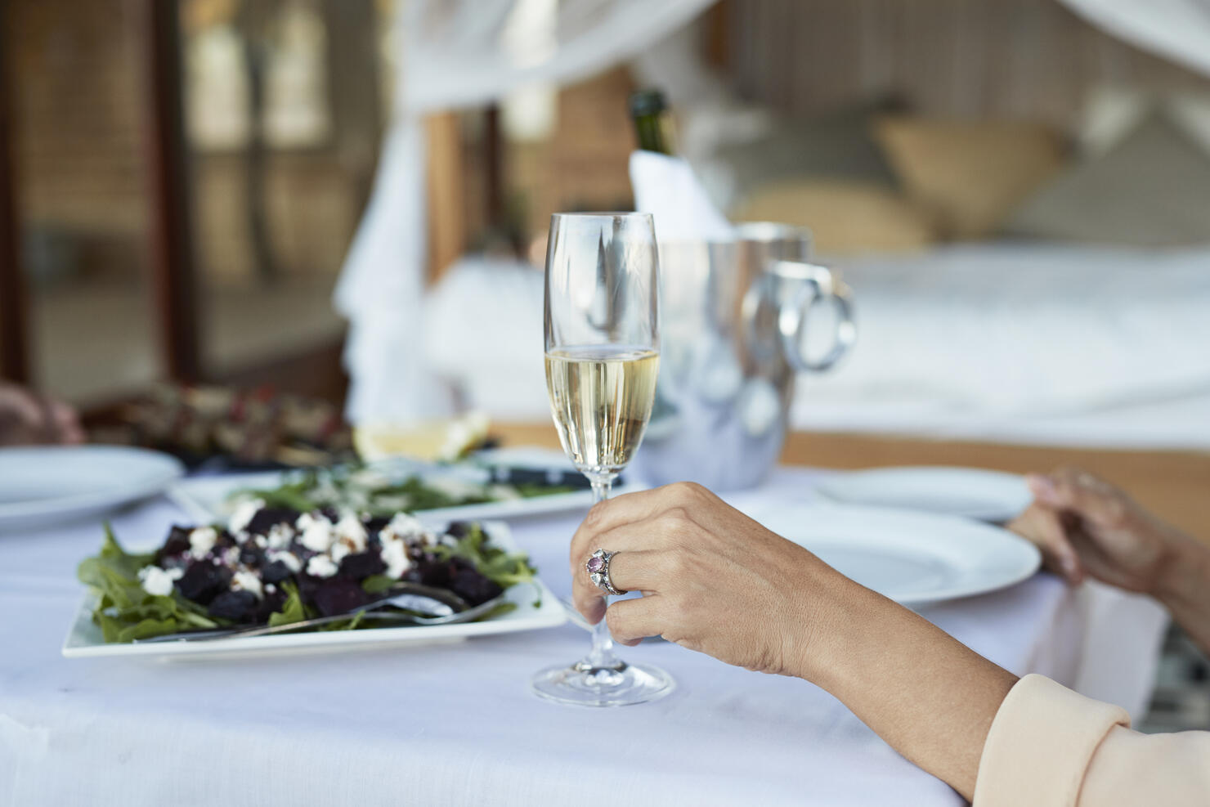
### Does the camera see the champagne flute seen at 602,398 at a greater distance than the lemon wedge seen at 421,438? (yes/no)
No

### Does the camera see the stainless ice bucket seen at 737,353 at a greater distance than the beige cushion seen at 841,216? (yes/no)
No

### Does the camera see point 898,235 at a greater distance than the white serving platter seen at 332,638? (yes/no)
Yes

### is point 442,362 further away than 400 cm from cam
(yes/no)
No

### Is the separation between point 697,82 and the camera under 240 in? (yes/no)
Yes

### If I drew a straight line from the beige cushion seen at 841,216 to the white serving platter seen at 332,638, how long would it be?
2.377 m or so.

